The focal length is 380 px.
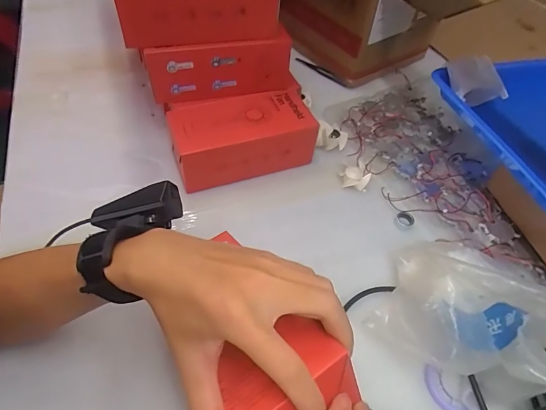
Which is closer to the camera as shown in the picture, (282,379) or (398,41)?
(282,379)

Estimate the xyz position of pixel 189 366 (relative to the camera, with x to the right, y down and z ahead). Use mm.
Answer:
(-49, 94, 223)

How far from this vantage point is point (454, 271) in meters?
0.361

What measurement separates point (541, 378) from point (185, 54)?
1.525 feet

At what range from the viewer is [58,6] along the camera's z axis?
806 mm

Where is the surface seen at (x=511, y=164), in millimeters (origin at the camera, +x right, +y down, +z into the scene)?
(324, -55, 511)

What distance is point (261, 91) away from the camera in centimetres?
51.4

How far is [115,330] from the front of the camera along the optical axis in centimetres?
38.2

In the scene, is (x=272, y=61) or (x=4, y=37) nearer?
(x=272, y=61)

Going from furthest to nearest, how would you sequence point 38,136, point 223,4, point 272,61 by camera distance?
point 38,136, point 272,61, point 223,4

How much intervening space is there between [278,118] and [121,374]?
13.25 inches

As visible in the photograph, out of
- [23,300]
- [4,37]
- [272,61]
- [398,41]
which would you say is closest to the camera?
[23,300]

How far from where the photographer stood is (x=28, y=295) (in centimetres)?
29.1

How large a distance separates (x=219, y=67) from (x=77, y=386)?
381 mm

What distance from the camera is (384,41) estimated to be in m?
0.619

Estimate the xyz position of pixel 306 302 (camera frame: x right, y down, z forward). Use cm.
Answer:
(2.0, 5.9, 22.7)

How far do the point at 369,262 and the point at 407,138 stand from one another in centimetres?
23.4

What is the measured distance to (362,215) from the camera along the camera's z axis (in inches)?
19.38

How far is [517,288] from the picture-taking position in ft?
1.110

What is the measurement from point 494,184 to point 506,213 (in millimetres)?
42

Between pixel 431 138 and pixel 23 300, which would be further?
pixel 431 138

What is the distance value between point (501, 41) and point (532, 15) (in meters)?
0.073

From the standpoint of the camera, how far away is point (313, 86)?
66.6 cm
